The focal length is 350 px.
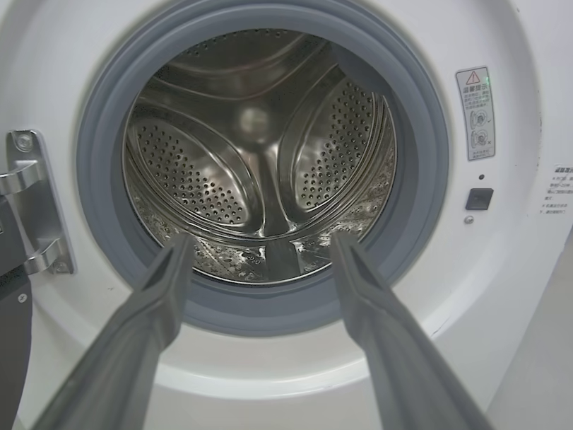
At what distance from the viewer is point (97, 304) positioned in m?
0.361

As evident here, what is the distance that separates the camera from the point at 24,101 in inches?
10.63

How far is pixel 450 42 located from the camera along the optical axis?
11.16 inches

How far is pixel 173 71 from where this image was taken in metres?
0.593

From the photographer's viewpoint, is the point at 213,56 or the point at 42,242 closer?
the point at 42,242

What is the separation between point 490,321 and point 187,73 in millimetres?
585

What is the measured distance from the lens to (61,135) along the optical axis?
0.936 ft

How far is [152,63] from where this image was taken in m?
0.267

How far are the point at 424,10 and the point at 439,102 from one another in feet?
0.243

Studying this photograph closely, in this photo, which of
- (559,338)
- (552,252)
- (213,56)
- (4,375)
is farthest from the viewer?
(559,338)

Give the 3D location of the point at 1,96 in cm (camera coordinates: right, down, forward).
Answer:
(-22.5, -9.4, 26.2)

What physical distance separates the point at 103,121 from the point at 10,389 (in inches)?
9.48

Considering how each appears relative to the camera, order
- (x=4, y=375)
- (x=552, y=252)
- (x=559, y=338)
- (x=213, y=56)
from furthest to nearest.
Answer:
(x=559, y=338) > (x=213, y=56) > (x=552, y=252) > (x=4, y=375)

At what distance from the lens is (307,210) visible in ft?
2.498

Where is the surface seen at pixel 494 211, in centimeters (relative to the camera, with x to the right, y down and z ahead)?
(20.5, -0.4, 35.4)

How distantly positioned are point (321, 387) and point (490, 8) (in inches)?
16.21

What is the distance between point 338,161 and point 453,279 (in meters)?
0.396

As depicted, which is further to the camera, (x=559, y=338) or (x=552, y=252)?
(x=559, y=338)

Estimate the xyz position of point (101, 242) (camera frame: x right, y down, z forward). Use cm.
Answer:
(-18.0, 2.7, 33.0)

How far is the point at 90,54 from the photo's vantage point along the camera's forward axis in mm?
262

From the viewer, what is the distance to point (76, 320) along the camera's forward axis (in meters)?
0.360

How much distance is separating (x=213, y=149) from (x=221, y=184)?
79 mm

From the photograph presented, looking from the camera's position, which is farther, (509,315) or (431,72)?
(509,315)
